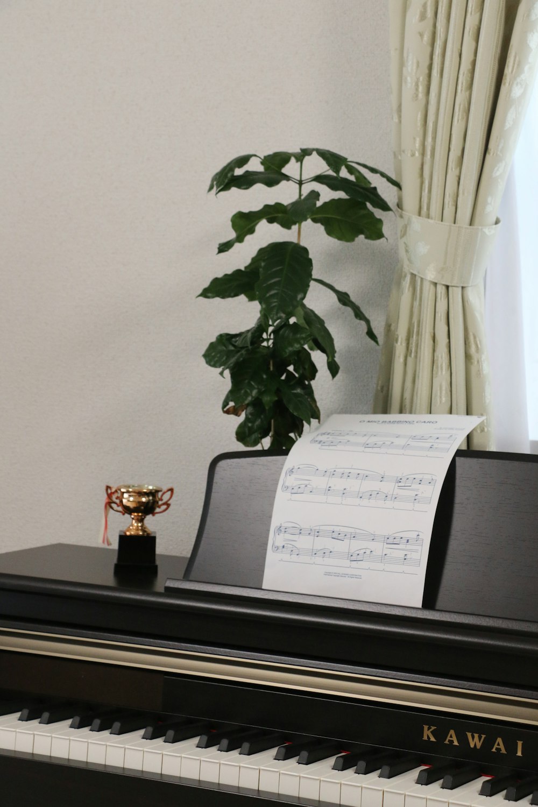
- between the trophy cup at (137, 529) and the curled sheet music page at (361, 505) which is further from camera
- The trophy cup
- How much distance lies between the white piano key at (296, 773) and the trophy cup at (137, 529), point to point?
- Approx. 1.7 ft
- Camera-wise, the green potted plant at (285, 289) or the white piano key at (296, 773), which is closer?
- The white piano key
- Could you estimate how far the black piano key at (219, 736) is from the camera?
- Approx. 5.0 ft
